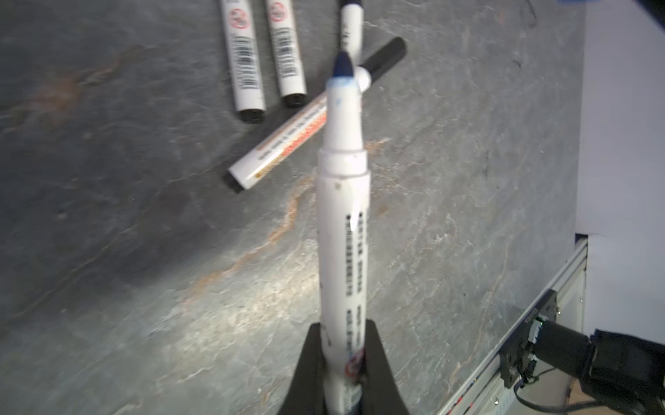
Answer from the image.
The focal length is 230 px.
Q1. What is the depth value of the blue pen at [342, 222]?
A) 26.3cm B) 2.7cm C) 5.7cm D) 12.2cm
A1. C)

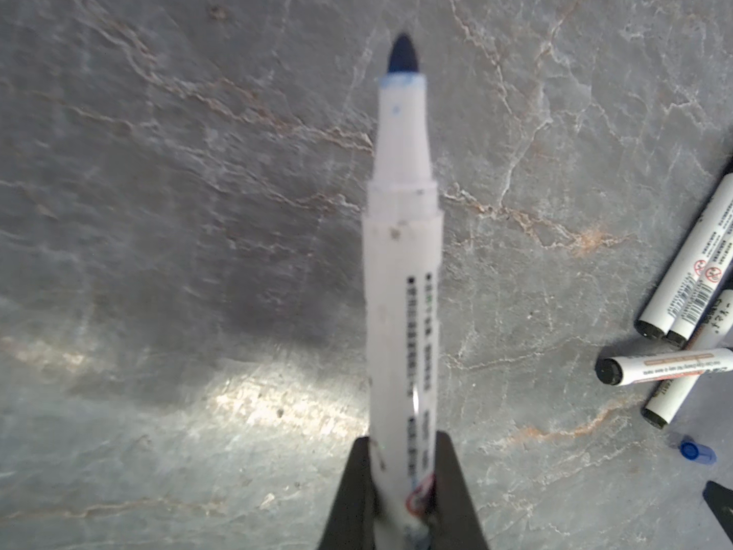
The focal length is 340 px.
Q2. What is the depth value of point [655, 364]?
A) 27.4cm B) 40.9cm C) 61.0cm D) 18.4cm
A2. D)

